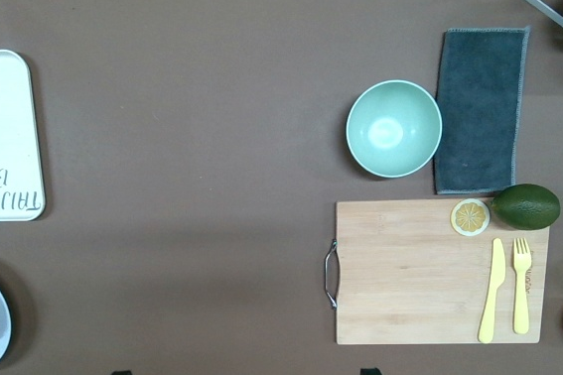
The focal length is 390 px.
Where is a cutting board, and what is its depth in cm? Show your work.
Position in the image: (413, 276)
Edges: (340, 271), (544, 271)
Size in the image = 544 - 340 = 204 px
Actual size ≈ 32.4 cm
Depth = focal length · actual size / size in the image = 390 · 32.4 / 204 = 61.9 cm
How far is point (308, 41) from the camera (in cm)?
57.0
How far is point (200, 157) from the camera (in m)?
0.60
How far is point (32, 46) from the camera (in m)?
0.59
